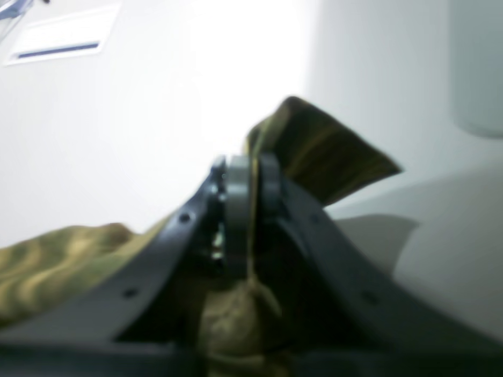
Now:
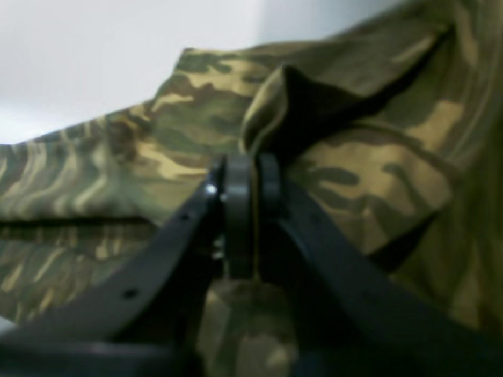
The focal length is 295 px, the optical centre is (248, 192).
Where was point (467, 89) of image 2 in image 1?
out of view
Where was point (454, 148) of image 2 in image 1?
out of view
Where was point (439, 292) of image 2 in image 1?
out of view
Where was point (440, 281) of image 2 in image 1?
out of view
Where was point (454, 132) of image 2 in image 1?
out of view
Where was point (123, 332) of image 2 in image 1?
on the gripper
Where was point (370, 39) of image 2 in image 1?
out of view
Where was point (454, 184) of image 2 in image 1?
out of view
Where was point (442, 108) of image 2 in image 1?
out of view
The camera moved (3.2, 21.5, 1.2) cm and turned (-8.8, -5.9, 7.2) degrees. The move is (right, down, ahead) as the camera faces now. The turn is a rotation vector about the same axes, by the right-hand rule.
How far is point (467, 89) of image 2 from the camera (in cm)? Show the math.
Same point in image 1: out of view, so can't triangulate
Estimated depth: about 13.5 cm
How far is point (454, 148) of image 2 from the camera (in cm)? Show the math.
Same point in image 1: out of view, so can't triangulate
Estimated depth: about 12.8 cm
